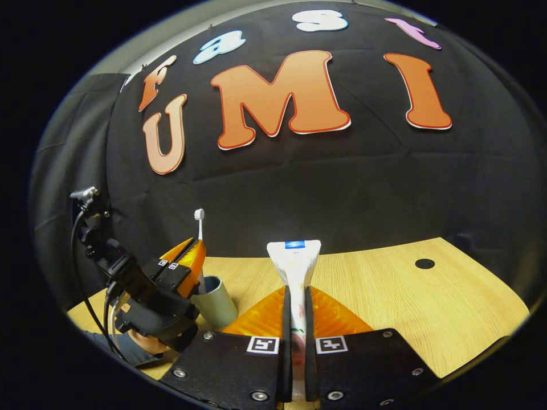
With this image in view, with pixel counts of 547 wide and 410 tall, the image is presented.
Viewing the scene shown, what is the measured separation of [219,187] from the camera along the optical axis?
0.516 m

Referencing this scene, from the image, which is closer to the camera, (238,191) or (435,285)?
(435,285)

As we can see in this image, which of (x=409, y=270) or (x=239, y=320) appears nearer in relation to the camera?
(x=239, y=320)

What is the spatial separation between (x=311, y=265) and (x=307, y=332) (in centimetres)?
7.3

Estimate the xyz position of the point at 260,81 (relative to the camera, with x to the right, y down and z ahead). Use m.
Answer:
(-0.048, -0.376, 0.381)

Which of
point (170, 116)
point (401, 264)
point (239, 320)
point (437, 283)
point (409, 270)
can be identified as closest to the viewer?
point (239, 320)

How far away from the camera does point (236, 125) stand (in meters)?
0.443

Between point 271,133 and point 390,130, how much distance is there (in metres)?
0.287

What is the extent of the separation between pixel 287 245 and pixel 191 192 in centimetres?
49.6

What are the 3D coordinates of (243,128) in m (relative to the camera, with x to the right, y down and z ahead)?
(-0.085, -0.227, 0.440)

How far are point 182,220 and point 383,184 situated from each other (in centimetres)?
64.6

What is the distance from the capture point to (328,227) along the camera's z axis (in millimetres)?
451

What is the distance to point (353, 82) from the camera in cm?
31.1

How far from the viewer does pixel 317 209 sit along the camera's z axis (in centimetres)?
44.6

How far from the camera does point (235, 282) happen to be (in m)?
0.406

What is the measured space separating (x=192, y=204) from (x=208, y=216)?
0.077 metres

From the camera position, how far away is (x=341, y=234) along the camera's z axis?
44.5cm

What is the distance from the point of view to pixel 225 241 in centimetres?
56.5

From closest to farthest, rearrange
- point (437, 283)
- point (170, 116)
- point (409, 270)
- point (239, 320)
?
1. point (239, 320)
2. point (437, 283)
3. point (409, 270)
4. point (170, 116)

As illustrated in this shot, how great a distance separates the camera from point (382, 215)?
0.396 meters

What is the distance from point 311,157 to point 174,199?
49.7cm

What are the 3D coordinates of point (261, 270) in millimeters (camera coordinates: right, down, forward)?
(-36, 195, 454)

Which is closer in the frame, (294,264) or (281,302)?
(281,302)
